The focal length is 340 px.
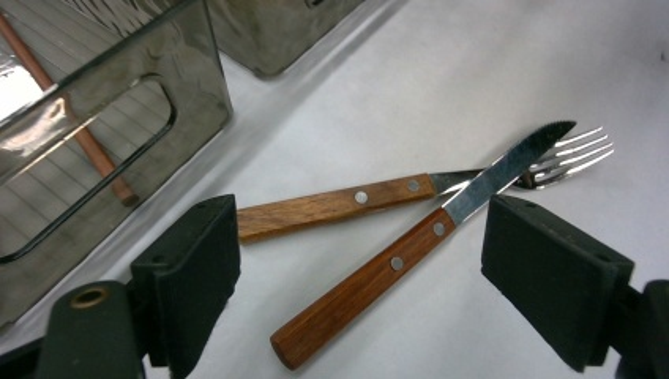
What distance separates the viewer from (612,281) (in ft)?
0.199

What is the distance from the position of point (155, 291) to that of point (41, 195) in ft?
0.477

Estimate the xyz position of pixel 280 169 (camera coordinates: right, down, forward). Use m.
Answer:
(-0.029, -0.011, 0.181)

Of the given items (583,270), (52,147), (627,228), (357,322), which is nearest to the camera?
(583,270)

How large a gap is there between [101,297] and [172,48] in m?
0.100

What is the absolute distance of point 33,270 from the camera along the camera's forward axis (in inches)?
5.10

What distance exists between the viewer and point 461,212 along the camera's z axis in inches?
6.69

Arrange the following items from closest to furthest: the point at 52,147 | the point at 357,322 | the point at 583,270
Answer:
1. the point at 583,270
2. the point at 52,147
3. the point at 357,322

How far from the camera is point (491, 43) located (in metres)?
0.240

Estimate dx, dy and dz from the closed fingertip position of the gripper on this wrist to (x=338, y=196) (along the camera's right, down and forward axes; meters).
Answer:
(-0.008, -0.004, 0.052)

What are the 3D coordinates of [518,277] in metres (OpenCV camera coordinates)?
(0.044, 0.021, 0.082)

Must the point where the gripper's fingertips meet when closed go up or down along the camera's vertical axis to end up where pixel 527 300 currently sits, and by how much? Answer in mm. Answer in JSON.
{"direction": "down", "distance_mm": 19}

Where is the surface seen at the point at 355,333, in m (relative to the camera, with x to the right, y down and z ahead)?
(0.009, 0.063, 0.149)

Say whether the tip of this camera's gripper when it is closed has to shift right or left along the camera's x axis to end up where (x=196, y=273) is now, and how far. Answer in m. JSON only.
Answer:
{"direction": "left", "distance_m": 0.039}

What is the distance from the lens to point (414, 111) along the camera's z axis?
8.14 inches

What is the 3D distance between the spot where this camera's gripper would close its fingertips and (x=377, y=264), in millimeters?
47

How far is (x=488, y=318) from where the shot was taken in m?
0.156

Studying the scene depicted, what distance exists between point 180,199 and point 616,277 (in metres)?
0.167

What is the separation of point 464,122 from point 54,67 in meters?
0.242

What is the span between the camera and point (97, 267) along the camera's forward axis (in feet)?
0.497

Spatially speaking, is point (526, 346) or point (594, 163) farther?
point (594, 163)

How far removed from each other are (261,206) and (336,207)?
36mm

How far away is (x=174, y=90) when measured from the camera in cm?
14.1

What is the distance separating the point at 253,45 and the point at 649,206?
9.32 inches

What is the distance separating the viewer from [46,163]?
16.9cm

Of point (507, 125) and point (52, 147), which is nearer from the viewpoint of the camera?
point (52, 147)
